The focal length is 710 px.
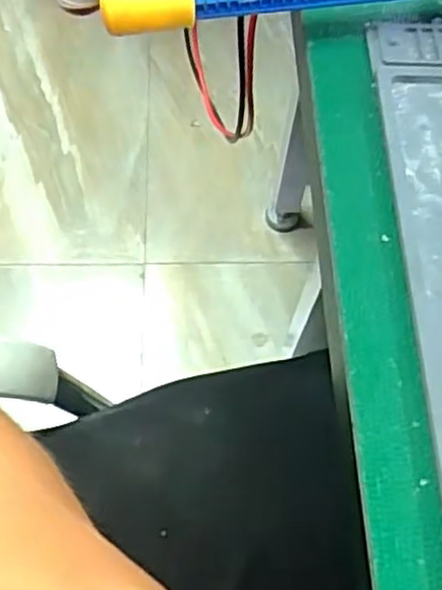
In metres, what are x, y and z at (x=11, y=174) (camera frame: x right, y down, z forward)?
(-0.344, -0.199, 1.134)

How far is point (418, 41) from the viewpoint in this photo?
26.8 centimetres

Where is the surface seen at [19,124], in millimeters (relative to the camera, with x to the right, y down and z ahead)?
(-346, -293, 1177)

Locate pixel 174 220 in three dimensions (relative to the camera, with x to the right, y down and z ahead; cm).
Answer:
(-7.2, -11.8, 109.0)

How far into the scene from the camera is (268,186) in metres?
1.15

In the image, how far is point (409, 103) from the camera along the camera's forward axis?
25.4 centimetres

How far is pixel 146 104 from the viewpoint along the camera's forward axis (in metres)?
1.22

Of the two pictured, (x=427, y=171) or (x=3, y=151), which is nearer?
(x=427, y=171)

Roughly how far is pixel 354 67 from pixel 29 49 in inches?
45.66

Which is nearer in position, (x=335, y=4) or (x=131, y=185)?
(x=335, y=4)

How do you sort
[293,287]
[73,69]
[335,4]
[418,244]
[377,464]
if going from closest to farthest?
[377,464] < [418,244] < [335,4] < [293,287] < [73,69]

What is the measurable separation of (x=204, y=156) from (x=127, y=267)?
23.8 centimetres

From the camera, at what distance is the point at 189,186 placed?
1.12 m

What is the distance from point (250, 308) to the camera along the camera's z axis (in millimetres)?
1057

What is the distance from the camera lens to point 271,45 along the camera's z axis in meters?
1.16

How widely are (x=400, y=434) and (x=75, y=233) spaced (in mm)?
945

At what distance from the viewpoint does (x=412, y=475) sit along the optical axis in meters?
0.20

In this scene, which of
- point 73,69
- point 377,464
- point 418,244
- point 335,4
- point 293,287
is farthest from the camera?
point 73,69

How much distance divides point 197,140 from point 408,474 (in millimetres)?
1035

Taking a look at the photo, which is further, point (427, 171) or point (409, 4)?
point (409, 4)

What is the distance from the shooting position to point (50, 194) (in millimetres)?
1119

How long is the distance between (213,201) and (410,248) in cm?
89.8
